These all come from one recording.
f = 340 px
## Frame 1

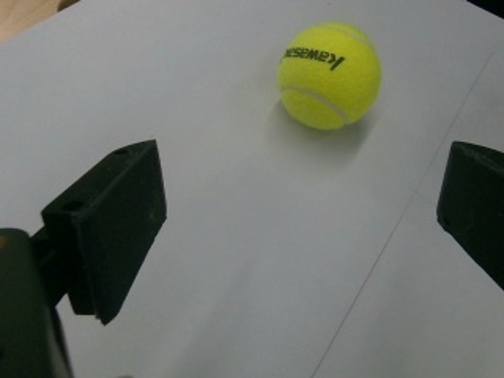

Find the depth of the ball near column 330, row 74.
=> 0.192 m
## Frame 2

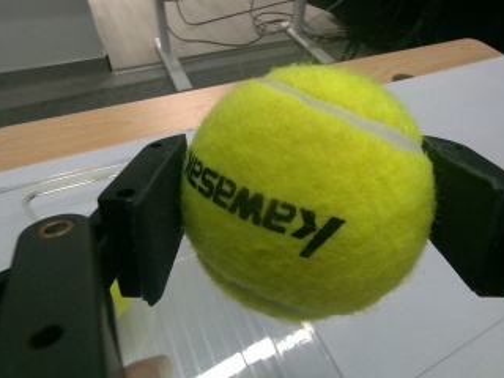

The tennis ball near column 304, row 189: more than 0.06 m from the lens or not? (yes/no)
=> yes
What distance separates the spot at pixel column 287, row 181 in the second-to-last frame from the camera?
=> 0.220 m
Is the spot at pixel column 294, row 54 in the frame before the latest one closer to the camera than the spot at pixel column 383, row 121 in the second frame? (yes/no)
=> no
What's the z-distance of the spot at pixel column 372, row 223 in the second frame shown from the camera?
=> 0.078 m
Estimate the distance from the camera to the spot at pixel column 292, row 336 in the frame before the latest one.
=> 0.176 m
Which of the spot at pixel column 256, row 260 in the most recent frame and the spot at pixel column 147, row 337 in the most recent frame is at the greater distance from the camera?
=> the spot at pixel column 147, row 337 in the most recent frame
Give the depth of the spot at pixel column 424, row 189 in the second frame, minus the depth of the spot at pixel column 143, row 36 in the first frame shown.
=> -0.190 m
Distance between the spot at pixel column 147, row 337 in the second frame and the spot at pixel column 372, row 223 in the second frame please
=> 0.197 m
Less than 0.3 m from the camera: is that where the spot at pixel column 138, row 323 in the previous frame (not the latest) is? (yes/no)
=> yes
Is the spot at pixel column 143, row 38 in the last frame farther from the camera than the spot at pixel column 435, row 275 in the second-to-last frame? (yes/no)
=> yes
